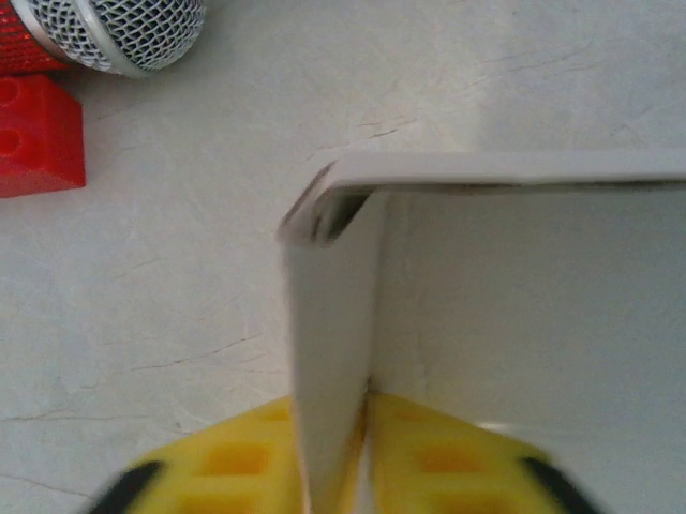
Given the red block at pixel (41,122), is the box at pixel (501,289) left or right of it in the image?
right

Straight-line from the fingertips, is the microphone at pixel (132,38) at most 7 cm away? Return a boolean.
false

To bring the microphone at pixel (132,38) over to the red block at pixel (41,122), does the robot need to move it down or up in the image?
down

From what you can see on screen, is the microphone at pixel (132,38) up or down from the box at pixel (501,289)?
up

